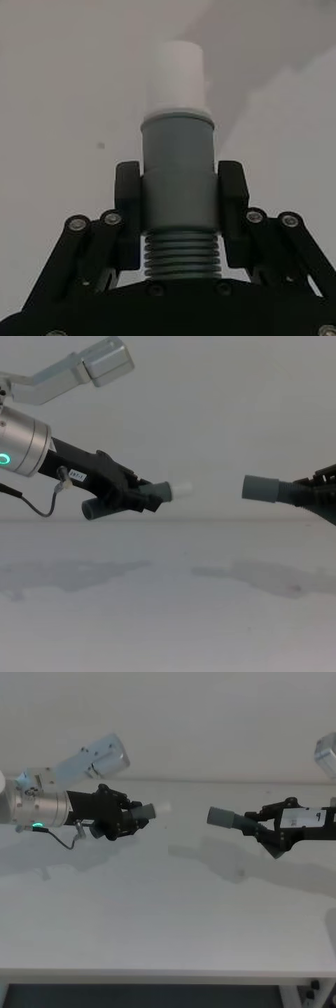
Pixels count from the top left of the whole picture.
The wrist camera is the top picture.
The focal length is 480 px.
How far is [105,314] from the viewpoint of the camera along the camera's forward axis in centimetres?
10.5

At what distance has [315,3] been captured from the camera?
0.336 meters

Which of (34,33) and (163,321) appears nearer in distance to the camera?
(163,321)

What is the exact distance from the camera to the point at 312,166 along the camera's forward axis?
28.3 cm

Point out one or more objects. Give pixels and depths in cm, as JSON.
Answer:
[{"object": "cuff", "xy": [175, 171], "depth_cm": 15.1}]

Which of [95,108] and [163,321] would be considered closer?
[163,321]

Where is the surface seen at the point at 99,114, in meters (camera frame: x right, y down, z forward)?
(-0.048, -0.037, 0.334)

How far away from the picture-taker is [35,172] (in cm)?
32.2

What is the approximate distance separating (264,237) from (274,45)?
22.2 centimetres

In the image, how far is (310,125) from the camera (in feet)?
0.968

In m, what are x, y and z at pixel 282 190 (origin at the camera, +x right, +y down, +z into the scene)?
(0.066, 0.012, 0.281)

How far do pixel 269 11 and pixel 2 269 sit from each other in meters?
0.253

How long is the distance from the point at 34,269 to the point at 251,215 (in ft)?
0.595

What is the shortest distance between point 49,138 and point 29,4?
0.482ft

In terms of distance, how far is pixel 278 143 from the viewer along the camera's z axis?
0.295 metres

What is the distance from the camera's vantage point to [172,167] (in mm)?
151

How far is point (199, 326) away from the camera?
0.328ft

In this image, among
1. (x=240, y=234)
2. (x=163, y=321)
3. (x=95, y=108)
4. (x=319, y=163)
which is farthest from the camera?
(x=95, y=108)
